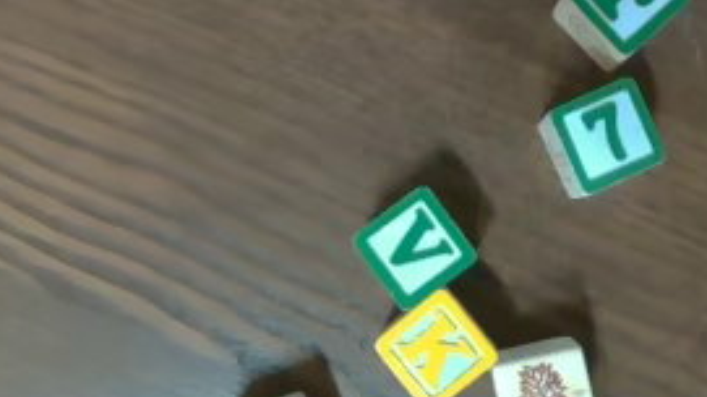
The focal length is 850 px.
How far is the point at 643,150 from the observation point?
0.881 feet

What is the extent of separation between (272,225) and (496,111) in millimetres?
90

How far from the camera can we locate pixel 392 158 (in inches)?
12.05

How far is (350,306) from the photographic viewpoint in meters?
0.305

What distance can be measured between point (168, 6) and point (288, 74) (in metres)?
0.050

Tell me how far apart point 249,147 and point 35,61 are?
8.5cm

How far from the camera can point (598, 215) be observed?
0.298 meters

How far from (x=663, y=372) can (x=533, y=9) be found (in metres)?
0.138

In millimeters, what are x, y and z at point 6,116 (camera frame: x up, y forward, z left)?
(29, 320, 126)

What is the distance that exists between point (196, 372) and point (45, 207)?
82 millimetres

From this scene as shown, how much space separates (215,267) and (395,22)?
0.109 m

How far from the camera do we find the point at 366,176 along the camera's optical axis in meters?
0.307

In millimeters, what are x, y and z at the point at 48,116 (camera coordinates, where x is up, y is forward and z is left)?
(29, 318, 110)

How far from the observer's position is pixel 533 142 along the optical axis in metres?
0.302

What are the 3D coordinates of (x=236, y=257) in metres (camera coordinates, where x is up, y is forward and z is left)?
(-0.022, 0.310, 0.042)

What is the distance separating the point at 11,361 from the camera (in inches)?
12.46

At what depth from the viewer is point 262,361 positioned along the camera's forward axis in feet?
1.009

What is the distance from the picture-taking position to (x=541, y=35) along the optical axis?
0.303m
